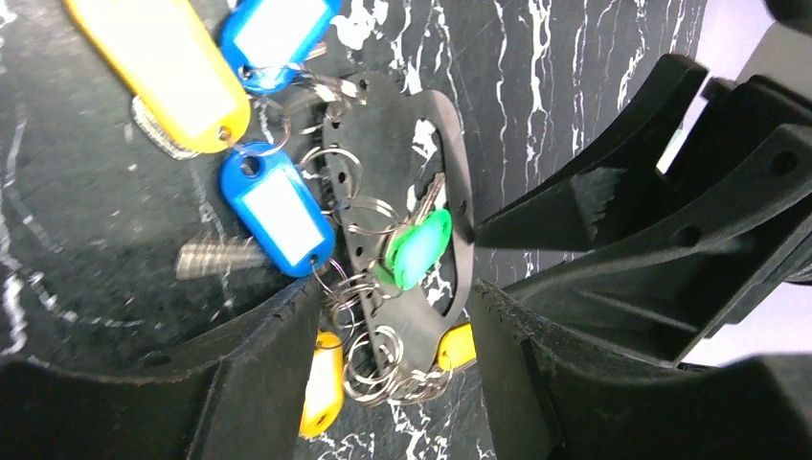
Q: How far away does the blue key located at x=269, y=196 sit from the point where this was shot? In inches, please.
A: 4.8
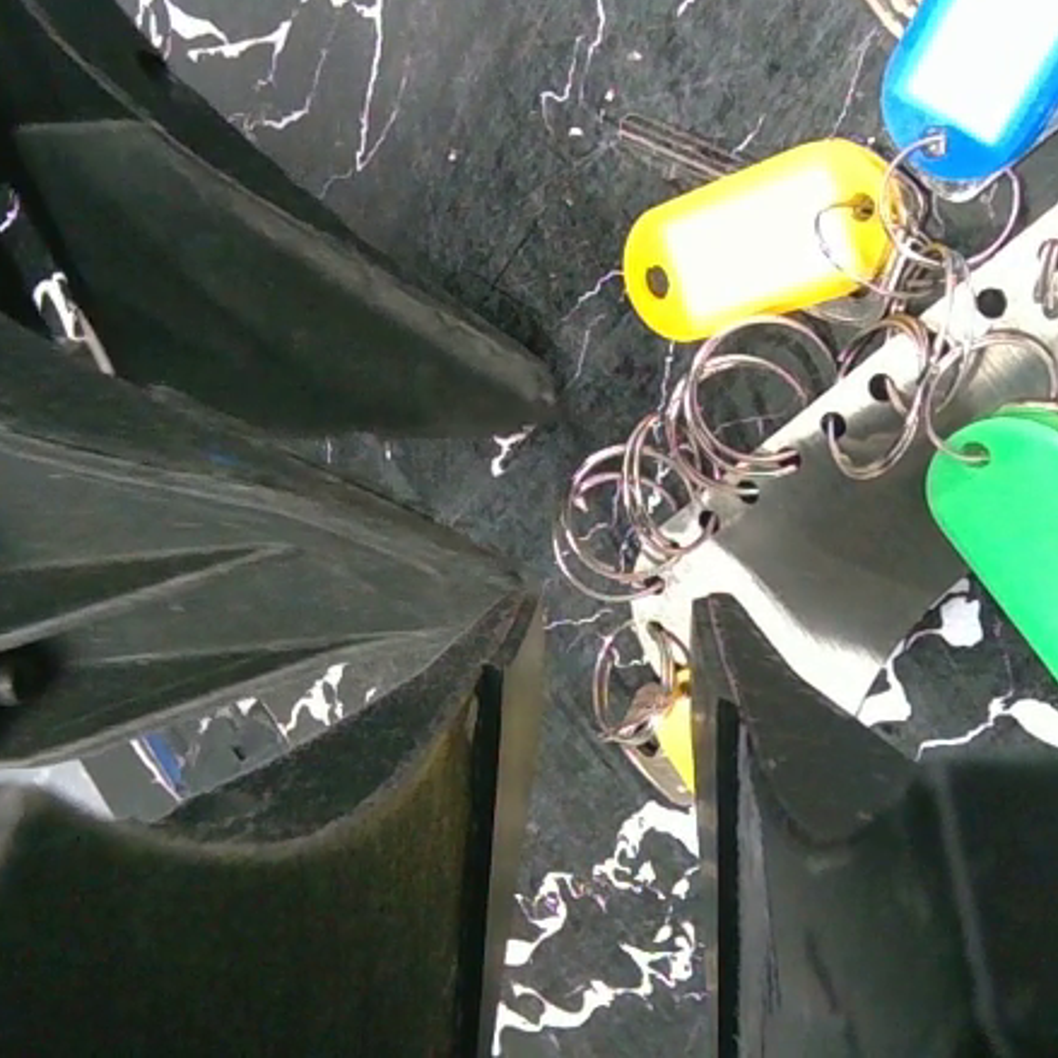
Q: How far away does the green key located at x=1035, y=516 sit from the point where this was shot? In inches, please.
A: 5.4
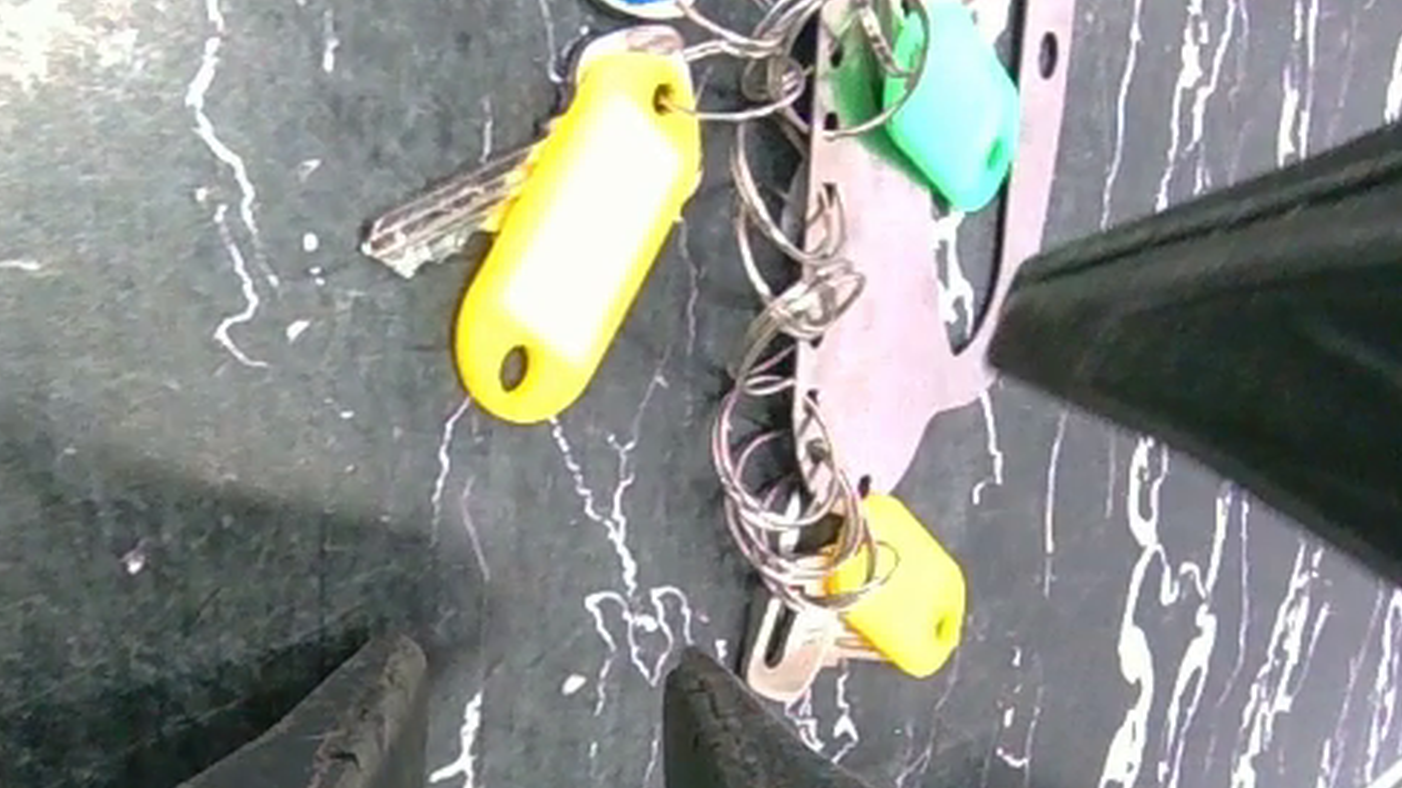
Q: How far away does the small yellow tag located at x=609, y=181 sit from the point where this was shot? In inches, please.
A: 6.0
